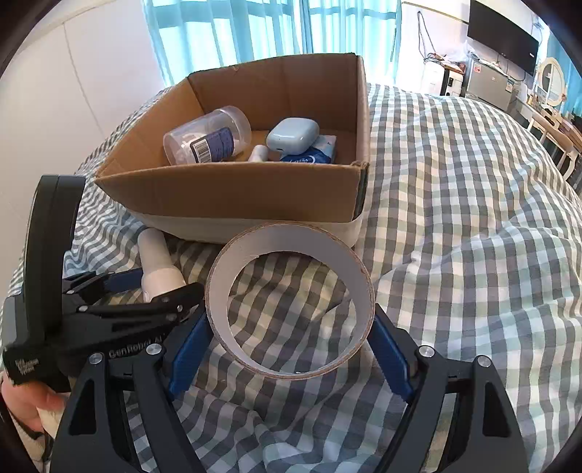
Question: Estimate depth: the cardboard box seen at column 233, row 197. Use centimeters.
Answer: 12.0

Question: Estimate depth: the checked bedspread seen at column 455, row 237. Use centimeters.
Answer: 15.0

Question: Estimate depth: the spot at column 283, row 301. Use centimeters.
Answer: 16.9

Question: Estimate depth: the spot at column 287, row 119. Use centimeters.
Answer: 21.4

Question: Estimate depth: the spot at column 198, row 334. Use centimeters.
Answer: 8.4

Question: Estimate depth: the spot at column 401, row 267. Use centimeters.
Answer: 15.6

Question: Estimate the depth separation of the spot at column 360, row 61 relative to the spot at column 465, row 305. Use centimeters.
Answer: 4.2

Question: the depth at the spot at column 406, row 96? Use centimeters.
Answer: 25.7

